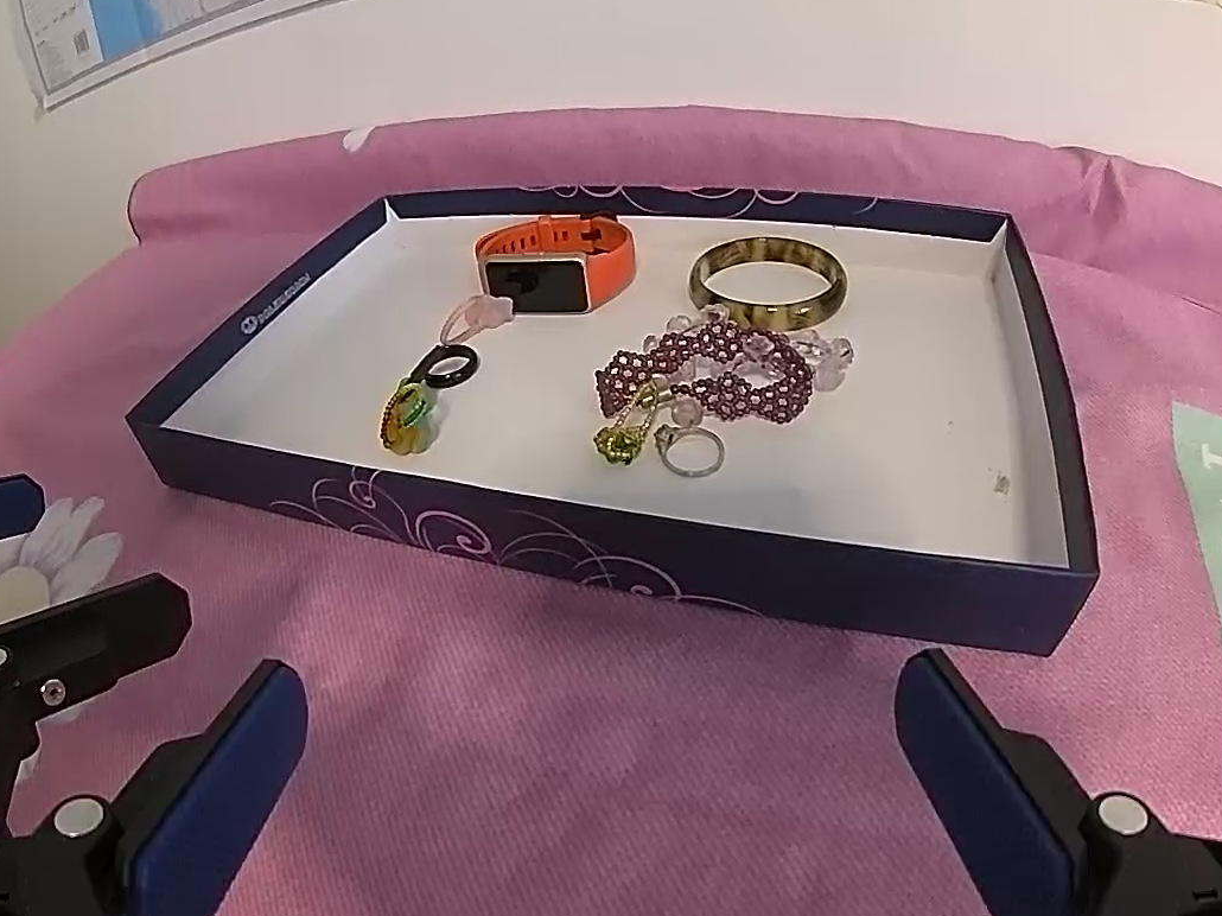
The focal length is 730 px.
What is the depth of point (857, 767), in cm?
13.8
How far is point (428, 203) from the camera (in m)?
0.34
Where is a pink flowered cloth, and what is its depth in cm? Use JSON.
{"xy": [603, 886], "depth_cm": 12.7}
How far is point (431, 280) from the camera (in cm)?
32.4
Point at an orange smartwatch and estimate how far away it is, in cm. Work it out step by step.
Pixel: (557, 265)
Endpoints: (478, 265), (635, 265)
Size in pixels = 635 − 478 = 157 px
Actual size ≈ 6.2 cm
Depth = focal length × actual size ÷ size in pixels = 730 × 6.2 ÷ 157 = 28.8 cm
